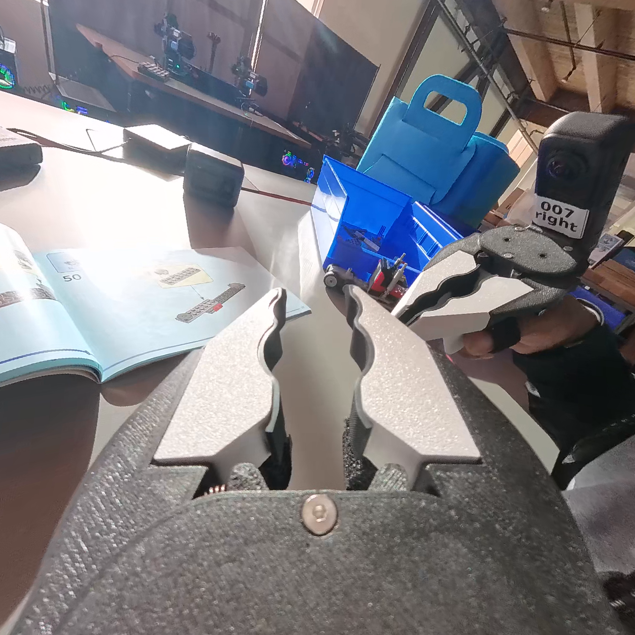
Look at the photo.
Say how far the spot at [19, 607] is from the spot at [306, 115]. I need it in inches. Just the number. 188.8
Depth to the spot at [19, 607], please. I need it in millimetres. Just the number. 97
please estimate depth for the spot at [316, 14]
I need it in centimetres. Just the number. 344.4
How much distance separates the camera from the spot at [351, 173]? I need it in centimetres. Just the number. 58.7
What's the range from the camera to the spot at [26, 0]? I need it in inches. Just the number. 85.3
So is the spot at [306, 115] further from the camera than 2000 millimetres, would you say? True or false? True.
